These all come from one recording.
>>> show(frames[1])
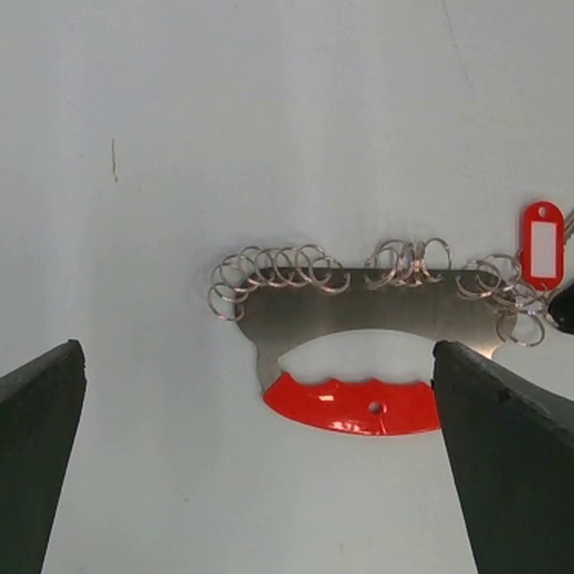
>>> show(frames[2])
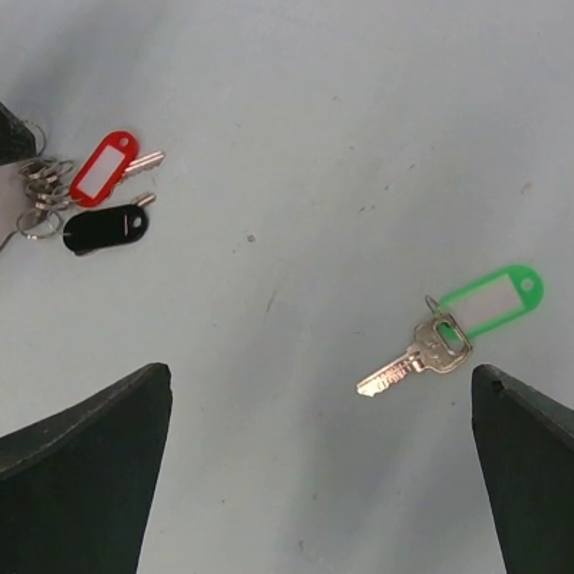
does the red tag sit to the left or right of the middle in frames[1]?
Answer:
right
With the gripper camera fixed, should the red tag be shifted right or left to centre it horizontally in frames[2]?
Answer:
right
